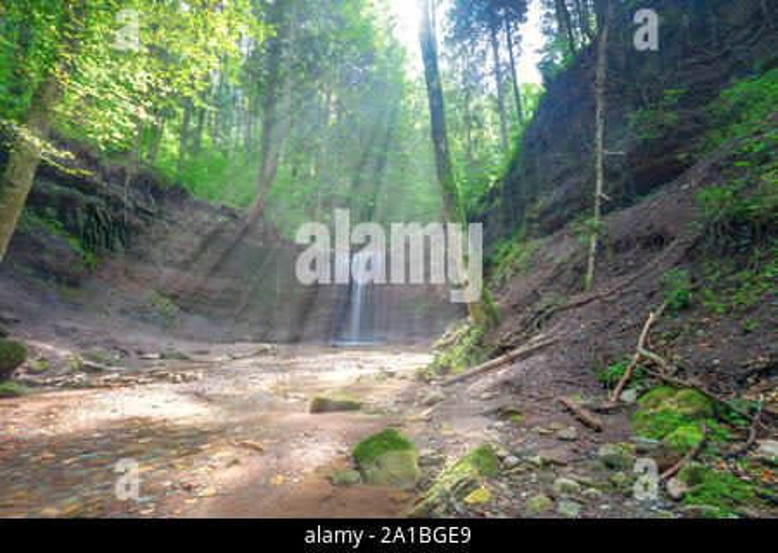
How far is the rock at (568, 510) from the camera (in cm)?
199.4
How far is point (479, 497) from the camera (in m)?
2.16
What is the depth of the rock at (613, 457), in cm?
248.1
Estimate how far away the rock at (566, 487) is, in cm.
219.0
